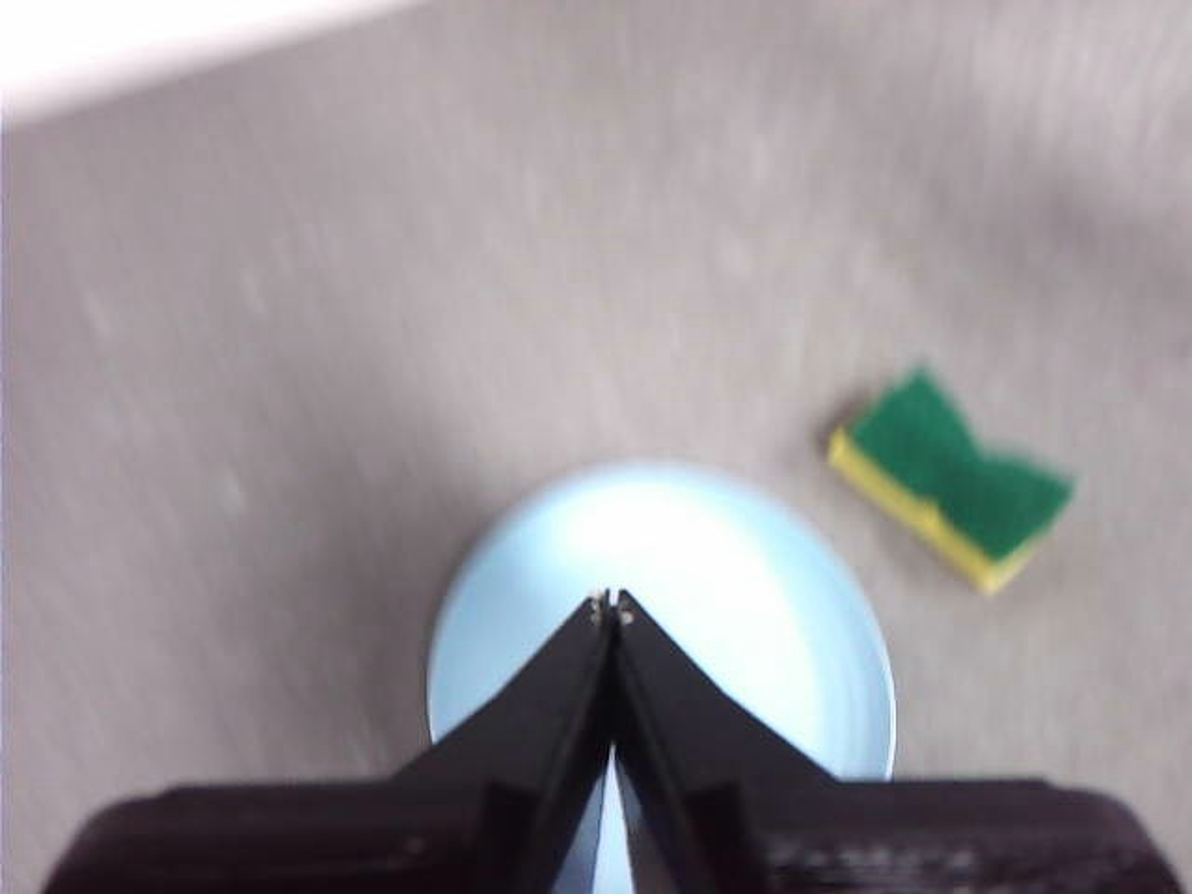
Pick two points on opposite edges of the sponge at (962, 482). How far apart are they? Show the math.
Real size ≈ 10.1 cm
Opposite edges: (870, 407), (1036, 543)
Size in pixels = √((1036 - 870)² + (543 - 407)²) = 215 px
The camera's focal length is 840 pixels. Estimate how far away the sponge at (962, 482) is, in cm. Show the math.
Distance from the camera = focal length · real size / size in pixels = 840 · 10.1 / 215 = 39.5 cm
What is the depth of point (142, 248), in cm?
51.9
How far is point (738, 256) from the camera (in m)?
0.55
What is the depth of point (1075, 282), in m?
0.55
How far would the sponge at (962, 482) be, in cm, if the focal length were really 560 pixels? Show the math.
Distance from the camera = focal length · real size / size in pixels = 560 · 10.1 / 215 = 26.3 cm
